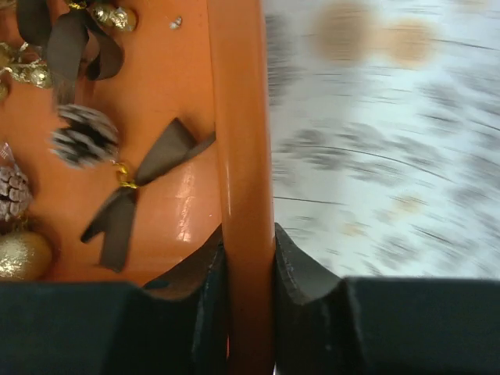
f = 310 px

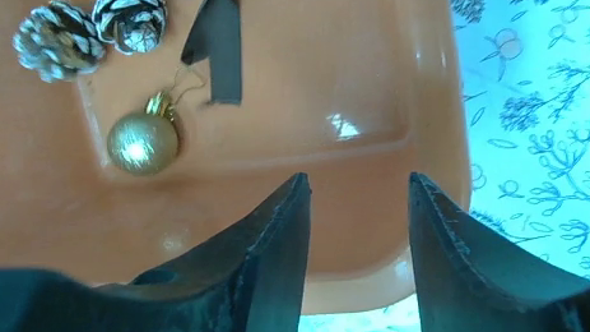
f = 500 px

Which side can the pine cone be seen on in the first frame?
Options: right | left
left
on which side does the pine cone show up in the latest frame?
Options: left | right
left
